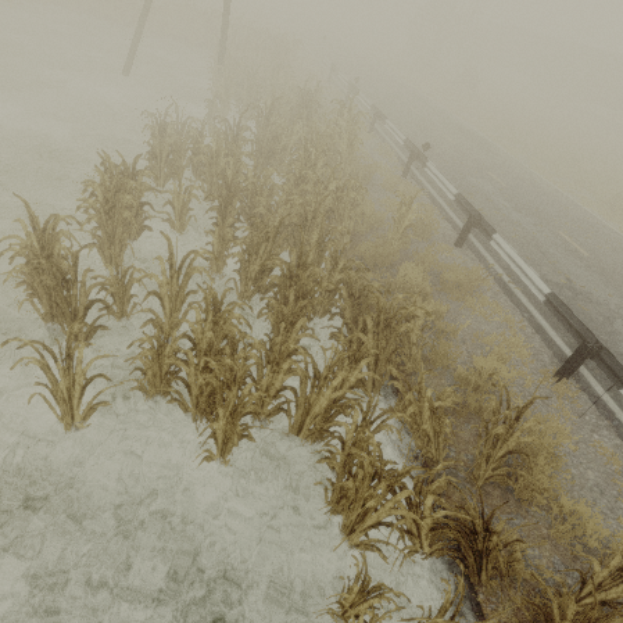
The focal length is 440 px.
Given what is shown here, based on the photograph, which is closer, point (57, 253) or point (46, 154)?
point (57, 253)

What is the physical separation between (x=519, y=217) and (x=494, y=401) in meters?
11.4

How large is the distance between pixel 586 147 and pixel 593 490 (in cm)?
3042

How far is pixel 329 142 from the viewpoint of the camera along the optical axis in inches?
540

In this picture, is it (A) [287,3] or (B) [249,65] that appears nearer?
(B) [249,65]

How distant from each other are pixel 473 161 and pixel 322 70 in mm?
16605

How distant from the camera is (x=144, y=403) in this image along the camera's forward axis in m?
5.94

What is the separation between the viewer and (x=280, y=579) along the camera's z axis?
14.9 feet

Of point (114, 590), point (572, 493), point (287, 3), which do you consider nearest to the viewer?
point (114, 590)

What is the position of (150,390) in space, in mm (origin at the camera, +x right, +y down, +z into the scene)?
(-2110, 1049, 5532)

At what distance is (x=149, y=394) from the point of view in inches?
228

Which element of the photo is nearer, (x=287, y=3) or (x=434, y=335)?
(x=434, y=335)

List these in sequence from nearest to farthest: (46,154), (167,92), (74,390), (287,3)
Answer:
(74,390) → (46,154) → (167,92) → (287,3)

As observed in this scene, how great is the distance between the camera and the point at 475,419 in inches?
269

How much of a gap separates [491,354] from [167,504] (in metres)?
5.45

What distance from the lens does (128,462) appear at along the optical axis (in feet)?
16.9

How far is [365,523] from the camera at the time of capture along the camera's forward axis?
4.58 meters

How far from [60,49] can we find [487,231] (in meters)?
20.2

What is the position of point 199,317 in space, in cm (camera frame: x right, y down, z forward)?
(-146, 10, 561)

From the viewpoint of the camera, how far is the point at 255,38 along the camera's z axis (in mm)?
26172

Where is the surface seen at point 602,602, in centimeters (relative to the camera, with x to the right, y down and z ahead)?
(263, 267, 402)
